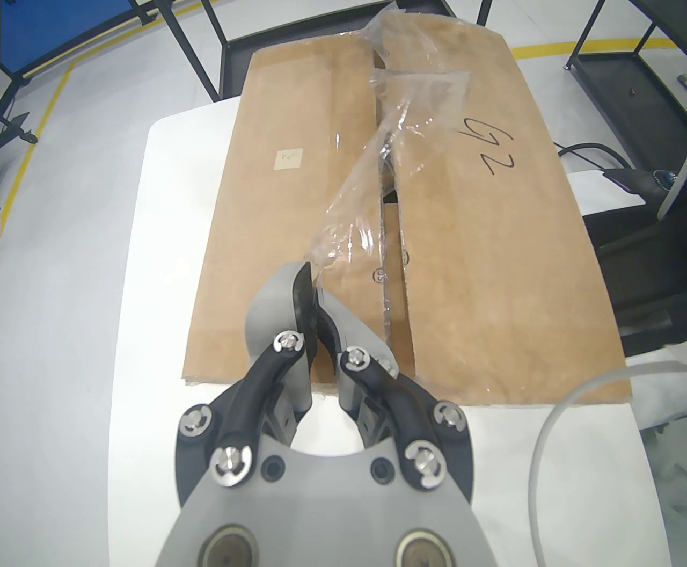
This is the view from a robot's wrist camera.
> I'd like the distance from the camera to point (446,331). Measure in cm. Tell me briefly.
12.1cm, roughly.
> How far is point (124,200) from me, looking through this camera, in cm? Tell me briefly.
I'd estimate 130.6cm.
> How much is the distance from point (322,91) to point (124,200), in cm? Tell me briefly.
About 157.6cm.
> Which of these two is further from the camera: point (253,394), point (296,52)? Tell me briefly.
My answer is point (296,52).
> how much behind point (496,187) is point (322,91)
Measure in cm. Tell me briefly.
Approximately 4.7cm.
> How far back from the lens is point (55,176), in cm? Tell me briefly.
About 150.7cm.
